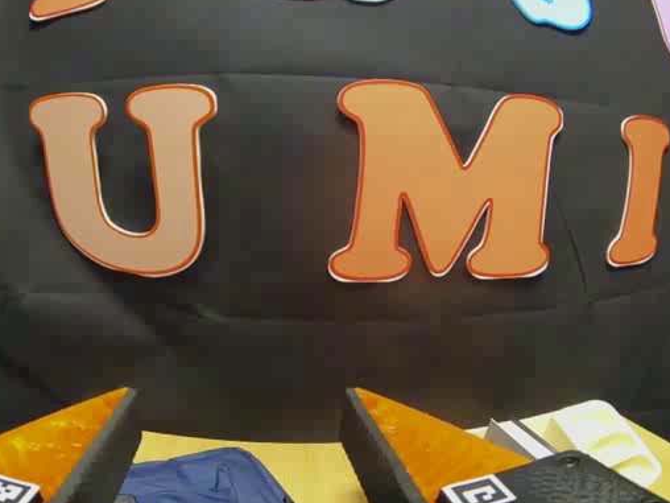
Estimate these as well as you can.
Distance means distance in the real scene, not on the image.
Input: Can you measure the spot at pixel (170,432) to the spot at pixel (236,44)?
Output: 31.3 inches
Input: Is the distance from the camera to the spot at pixel (441,412) greater than the distance to the pale wooden table at (319,471)? Return a boolean.
Output: true
Input: What's the front-to-back distance from the spot at pixel (236,44) to the spot at pixel (170,432), relative to the camera?
Output: 6.3 inches
Input: In this image, is the spot at pixel (314,106) over 12 inches away from the camera? Return a boolean.
Output: true
Input: What depth does the camera see the spot at pixel (554,269) at?
Output: 27.4 inches
